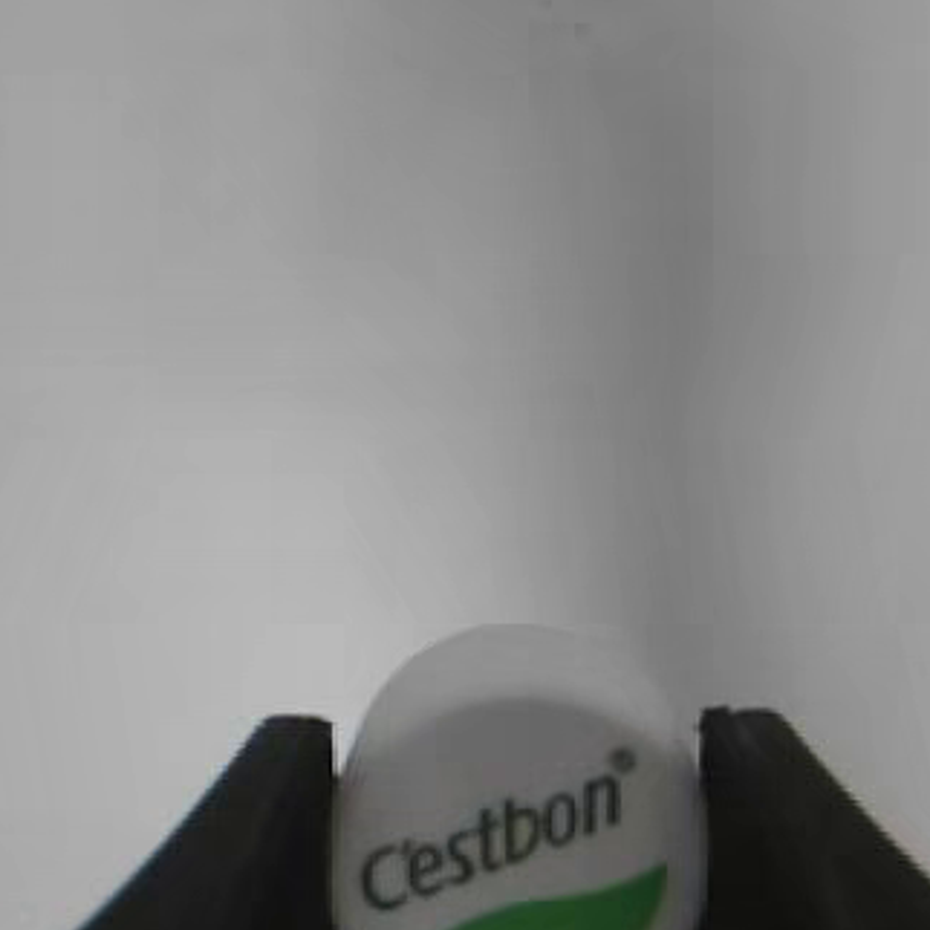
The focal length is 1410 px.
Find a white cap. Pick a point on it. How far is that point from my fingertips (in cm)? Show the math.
Where the fingertips would meet: at (521, 822), depth ≈ 12.1 cm
White cap: at (518, 870), depth ≈ 10.4 cm
Forward = object depth − fingertip depth = 10.4 − 12.1 = -1.7 cm
Right of the fingertips ≈ 0.0 cm
Down from the fingertips ≈ 0.0 cm
Total distance = √(forward² + right² + down²) = √((-1.7)² + 0.0² + 0.0²) = 1.7 cm
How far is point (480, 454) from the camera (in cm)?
28.4
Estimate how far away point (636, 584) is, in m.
0.292
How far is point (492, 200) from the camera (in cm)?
27.4
